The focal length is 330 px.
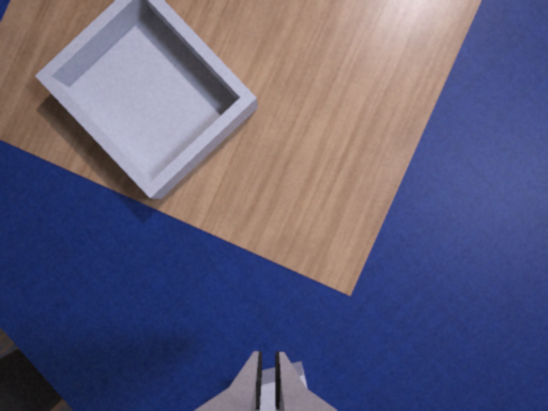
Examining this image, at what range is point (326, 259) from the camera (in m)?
0.207

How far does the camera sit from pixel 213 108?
0.205 m

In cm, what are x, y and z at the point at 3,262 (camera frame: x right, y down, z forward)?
(-17.0, 3.6, 20.8)

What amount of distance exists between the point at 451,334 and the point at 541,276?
6.7cm

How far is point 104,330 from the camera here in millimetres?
207

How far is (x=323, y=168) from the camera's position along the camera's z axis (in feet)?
0.680

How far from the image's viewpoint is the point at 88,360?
0.207 m

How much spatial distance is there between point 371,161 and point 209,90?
0.111 meters

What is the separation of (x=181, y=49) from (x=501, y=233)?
231 mm

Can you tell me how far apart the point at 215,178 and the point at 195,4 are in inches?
4.34

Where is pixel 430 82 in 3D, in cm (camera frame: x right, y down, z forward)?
(9.9, -7.7, 20.8)

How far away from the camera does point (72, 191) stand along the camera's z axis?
0.682ft

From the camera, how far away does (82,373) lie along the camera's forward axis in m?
0.207

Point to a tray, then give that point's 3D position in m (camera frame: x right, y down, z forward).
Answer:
(148, 92), at (-0.078, -0.070, 0.205)

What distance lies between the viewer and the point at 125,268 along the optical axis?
8.17 inches
